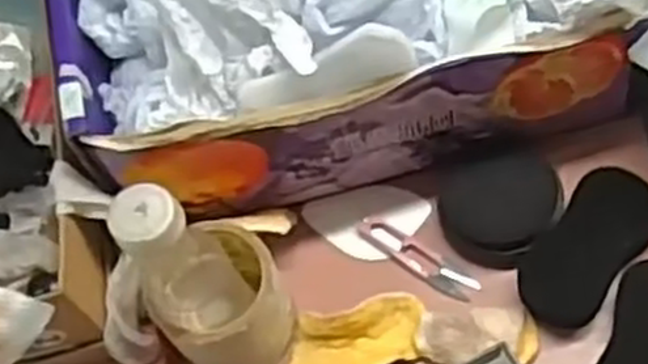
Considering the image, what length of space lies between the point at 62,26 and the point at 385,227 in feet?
0.865

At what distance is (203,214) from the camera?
0.738m

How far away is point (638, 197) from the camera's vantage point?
2.270ft

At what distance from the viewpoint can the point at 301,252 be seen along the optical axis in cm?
75.0

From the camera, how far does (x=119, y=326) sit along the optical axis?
2.312 ft

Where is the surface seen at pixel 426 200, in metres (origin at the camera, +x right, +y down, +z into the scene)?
(0.080, 0.015, 0.751)

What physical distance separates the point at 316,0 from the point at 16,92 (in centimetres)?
29.0

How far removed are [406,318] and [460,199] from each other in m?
0.097

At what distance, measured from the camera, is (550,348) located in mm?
675

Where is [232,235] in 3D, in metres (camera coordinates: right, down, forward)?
(-0.061, 0.037, 0.679)

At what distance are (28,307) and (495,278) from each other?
12.45 inches

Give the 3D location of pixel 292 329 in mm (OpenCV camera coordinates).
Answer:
(-22, 108, 708)

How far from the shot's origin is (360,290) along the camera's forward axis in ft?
2.389

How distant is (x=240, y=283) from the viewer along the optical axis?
2.214ft

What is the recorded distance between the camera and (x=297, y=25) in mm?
648

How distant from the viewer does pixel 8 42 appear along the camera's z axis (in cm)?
82.4

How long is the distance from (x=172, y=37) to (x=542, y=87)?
0.256m

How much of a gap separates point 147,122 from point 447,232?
0.743ft
